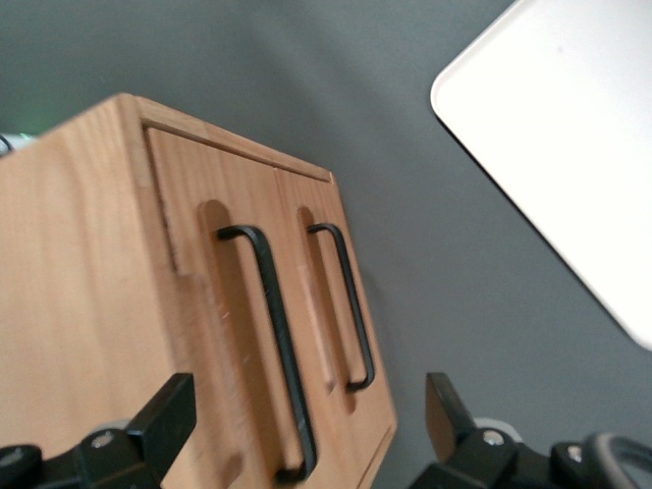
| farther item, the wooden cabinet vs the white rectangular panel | The white rectangular panel |
